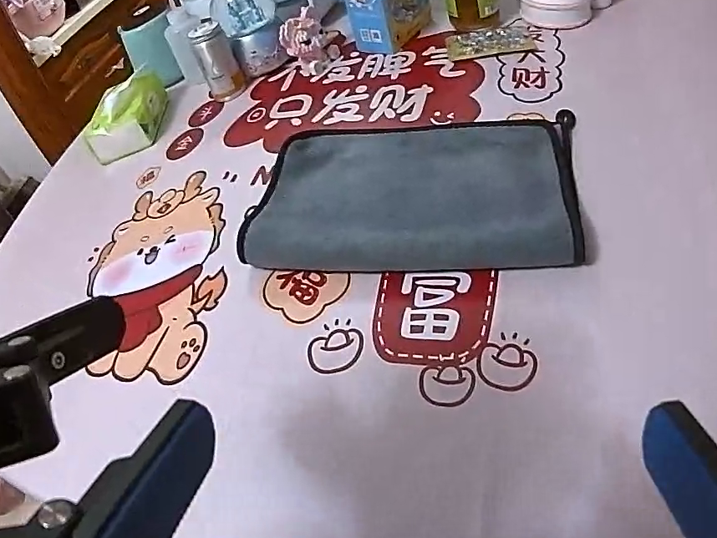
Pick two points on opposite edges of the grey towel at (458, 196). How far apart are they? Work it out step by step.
Physical size ≈ 29.9 cm
Edges: (252, 213), (575, 187)
Size in pixels = √((575 - 252)² + (213 - 187)²) = 324 px
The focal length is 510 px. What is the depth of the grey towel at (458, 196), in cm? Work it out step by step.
Distance = focal length · physical size / size in pixels = 510 · 29.9 / 324 = 47.1 cm
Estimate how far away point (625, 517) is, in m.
0.271
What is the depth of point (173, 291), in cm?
45.5
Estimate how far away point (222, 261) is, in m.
0.467
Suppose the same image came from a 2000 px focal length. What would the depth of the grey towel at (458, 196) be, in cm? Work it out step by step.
Distance = focal length · physical size / size in pixels = 2000 · 29.9 / 324 = 184.6 cm
